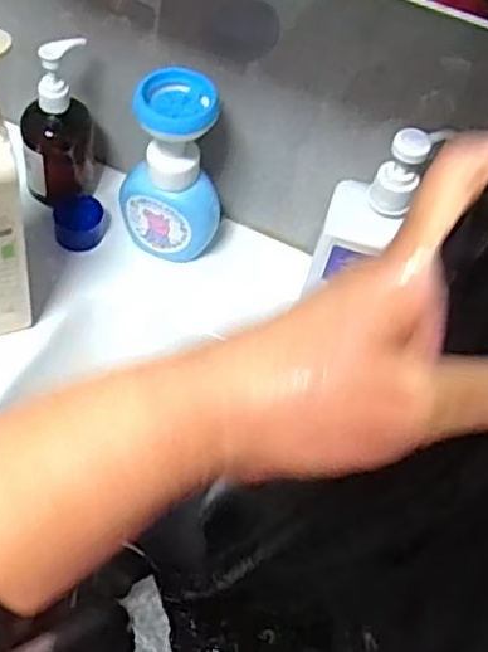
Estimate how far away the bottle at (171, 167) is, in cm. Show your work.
Edge pixels: (173, 67), (172, 262)
True span ≈ 16.7 cm
Span in the image = √((173 − 172)² + (262 − 67)²) = 195 px
Focal length ≈ 760 px
Distance from the camera = focal length × true span / span in the image = 760 × 16.7 / 195 = 65.1 cm
